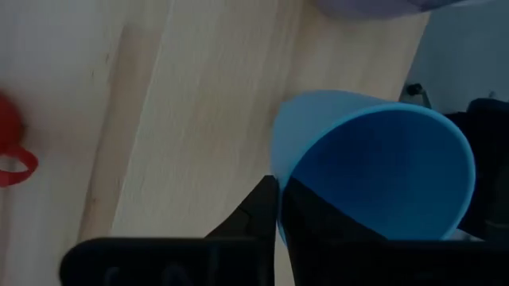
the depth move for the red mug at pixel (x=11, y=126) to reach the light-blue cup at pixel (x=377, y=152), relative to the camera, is closer
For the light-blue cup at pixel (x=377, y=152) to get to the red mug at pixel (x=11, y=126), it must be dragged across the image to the left.
